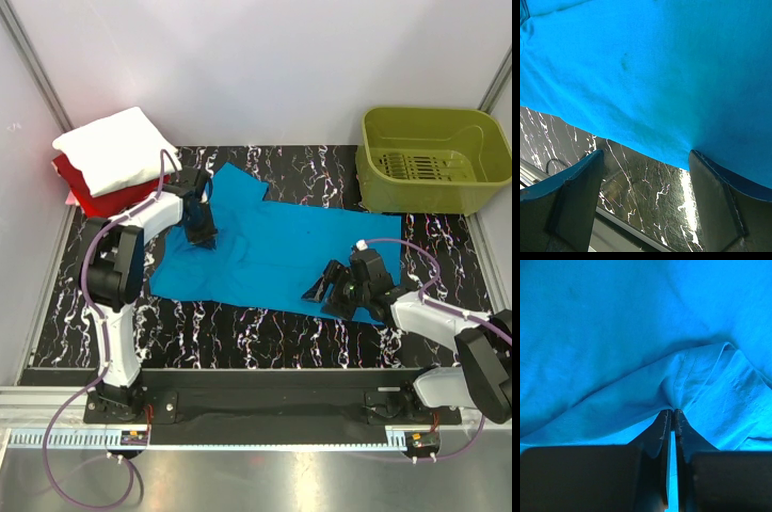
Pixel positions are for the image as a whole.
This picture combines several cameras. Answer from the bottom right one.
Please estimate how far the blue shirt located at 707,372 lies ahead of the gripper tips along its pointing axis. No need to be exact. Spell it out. Two centimetres
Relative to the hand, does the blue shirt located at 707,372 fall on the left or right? Right
